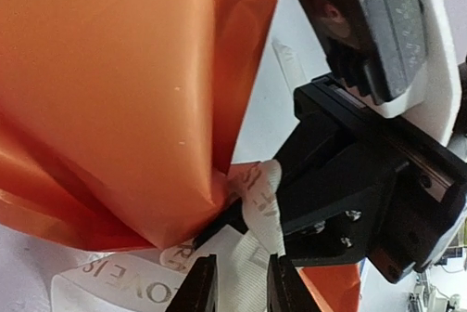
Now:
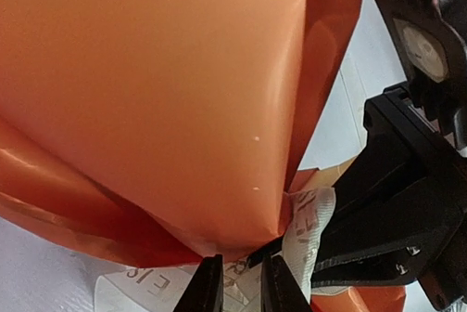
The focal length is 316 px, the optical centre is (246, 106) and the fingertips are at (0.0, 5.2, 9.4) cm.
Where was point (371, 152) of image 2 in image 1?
[302, 129]
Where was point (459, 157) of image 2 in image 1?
[384, 124]
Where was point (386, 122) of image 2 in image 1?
[315, 104]
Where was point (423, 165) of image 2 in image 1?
[352, 135]
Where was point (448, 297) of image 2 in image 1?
[400, 266]
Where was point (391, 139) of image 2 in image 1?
[320, 117]
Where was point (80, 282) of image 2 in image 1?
[34, 277]
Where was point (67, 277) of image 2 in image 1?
[21, 272]
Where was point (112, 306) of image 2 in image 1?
[70, 303]
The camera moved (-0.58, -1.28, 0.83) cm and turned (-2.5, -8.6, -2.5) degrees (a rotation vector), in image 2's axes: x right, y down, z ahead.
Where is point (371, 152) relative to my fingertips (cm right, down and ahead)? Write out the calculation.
In image 1: (302, 129)
Lens distortion: too large to triangulate
Depth by eye ≈ 12.0 cm
Right of the camera ≈ 5.0 cm
Down from the camera ≈ 1.9 cm
Offset = (right, down, depth) - fingertips = (5.0, 1.9, 12.0) - (0.0, 5.2, 9.4) = (5.0, -3.3, 2.6) cm
Between the fingers? no
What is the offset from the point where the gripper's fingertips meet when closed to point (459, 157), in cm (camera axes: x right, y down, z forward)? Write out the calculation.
In image 1: (384, 124)
Lens distortion: too large to triangulate
Depth by eye ≈ 10.4 cm
Right of the camera ≈ 8.4 cm
Down from the camera ≈ 2.0 cm
Offset = (right, down, depth) - fingertips = (8.4, 2.0, 10.4) - (0.0, 5.2, 9.4) = (8.4, -3.2, 1.0) cm
Between the fingers? no
